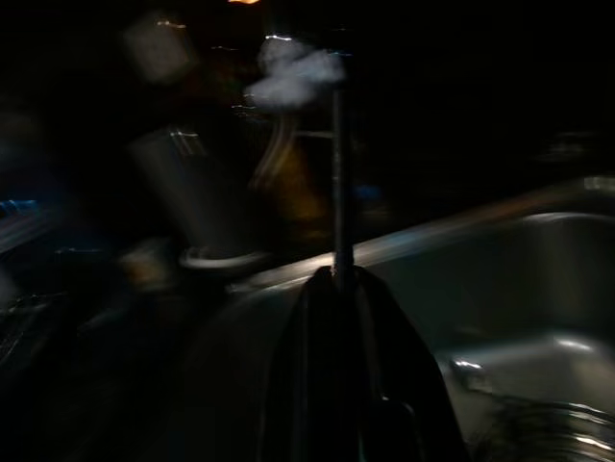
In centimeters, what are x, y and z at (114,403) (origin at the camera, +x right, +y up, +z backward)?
(-19.2, -17.6, -38.3)

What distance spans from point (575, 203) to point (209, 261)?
46.2cm

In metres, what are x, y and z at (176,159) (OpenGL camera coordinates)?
(-0.180, 0.091, -0.531)

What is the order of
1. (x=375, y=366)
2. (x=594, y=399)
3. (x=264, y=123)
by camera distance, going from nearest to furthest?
(x=375, y=366) → (x=594, y=399) → (x=264, y=123)

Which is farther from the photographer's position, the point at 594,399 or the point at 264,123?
the point at 264,123

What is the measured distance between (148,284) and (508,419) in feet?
1.825

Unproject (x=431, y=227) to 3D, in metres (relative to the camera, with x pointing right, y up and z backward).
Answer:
(0.151, -0.002, -0.471)

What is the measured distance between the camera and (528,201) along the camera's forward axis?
430 mm

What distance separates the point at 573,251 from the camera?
1.340ft

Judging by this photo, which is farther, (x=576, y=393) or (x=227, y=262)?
(x=227, y=262)

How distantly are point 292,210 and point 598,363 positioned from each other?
1.347ft

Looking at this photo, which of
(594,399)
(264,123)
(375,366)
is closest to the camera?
(375,366)

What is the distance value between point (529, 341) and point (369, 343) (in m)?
0.482

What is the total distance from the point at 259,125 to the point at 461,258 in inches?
12.44

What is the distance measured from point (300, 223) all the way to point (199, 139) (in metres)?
0.185

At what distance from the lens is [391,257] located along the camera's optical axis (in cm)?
48.5

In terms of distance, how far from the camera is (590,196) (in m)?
0.400

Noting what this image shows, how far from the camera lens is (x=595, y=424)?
382 millimetres

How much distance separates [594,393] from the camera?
40.5 cm

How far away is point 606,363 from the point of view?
1.368ft

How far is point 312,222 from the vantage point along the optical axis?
1.871 feet

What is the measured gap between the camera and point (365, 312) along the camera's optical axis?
0.082m

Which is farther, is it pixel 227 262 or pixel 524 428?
pixel 227 262
